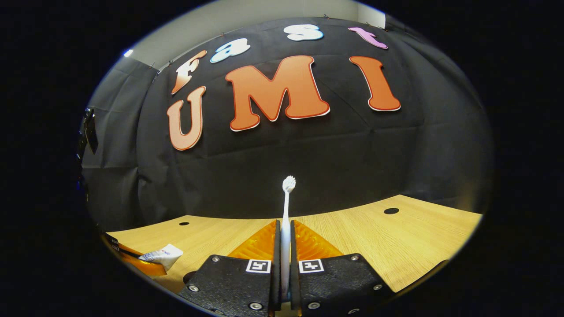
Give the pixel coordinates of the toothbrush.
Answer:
(287, 206)

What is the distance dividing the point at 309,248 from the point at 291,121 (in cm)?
46.1

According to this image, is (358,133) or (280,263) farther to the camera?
(358,133)

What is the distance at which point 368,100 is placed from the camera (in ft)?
1.368

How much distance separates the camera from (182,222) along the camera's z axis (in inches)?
20.01

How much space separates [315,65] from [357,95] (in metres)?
0.213

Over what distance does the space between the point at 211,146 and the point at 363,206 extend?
0.680 metres

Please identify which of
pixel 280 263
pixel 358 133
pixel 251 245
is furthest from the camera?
pixel 358 133

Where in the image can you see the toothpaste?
(161, 255)

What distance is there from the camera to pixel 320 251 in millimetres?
79

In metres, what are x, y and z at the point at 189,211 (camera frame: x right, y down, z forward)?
(-0.525, 0.314, 0.623)

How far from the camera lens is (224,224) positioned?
1.644ft

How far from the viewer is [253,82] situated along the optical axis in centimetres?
46.5

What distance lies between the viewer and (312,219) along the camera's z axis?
18.38 inches

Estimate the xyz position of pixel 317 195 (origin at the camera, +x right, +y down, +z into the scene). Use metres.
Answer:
(0.131, 0.142, 0.505)

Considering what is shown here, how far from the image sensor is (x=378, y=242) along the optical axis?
215 mm

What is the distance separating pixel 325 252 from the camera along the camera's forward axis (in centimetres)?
7.6

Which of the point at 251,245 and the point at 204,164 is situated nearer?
the point at 251,245

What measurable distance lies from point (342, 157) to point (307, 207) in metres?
0.253
